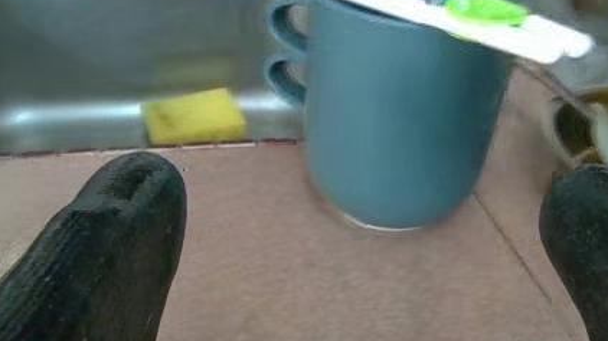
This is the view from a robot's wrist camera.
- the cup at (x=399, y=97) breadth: 10.4 centimeters
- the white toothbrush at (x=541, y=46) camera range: 16.7 centimeters
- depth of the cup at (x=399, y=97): 20.8 centimeters
